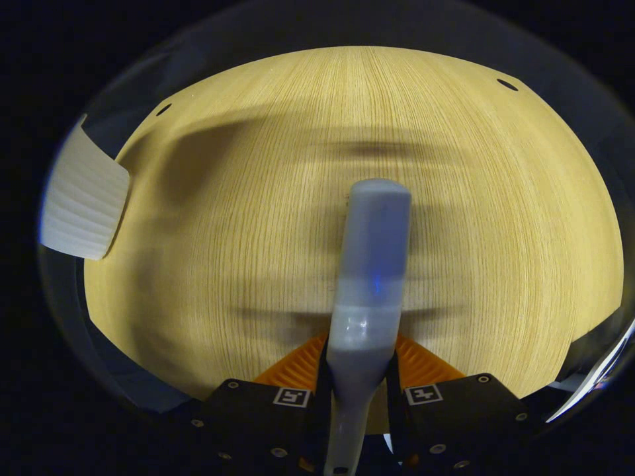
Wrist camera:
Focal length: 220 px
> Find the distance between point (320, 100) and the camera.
19.0 cm.
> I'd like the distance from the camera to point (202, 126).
21.7 cm from the camera.
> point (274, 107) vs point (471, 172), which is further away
Looks like point (274, 107).
